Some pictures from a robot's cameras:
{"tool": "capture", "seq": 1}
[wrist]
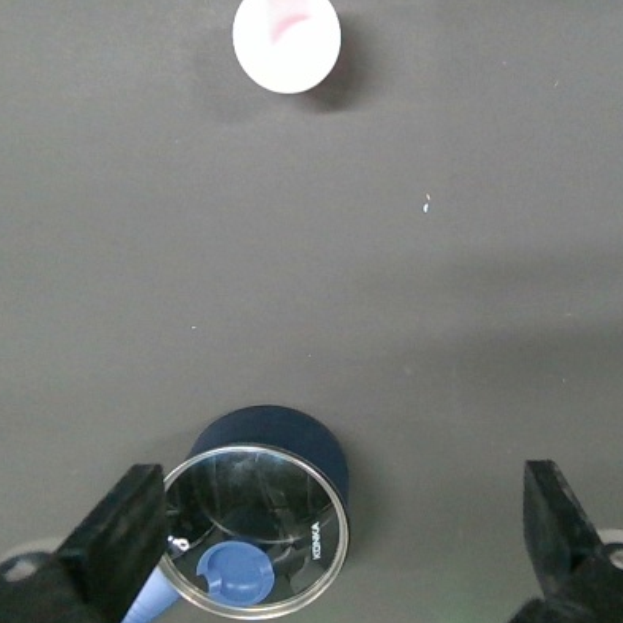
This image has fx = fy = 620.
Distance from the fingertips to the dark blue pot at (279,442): 390 mm.
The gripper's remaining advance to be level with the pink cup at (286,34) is 319 mm.
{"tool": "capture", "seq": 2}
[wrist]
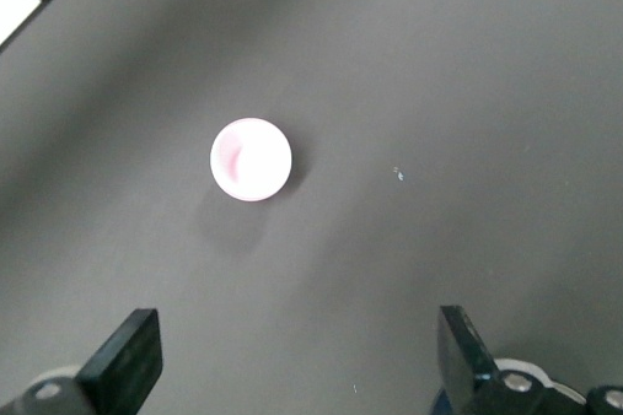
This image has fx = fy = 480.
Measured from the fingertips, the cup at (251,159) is 334 mm away.
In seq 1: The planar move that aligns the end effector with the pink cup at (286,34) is 66 mm left and 214 mm up.
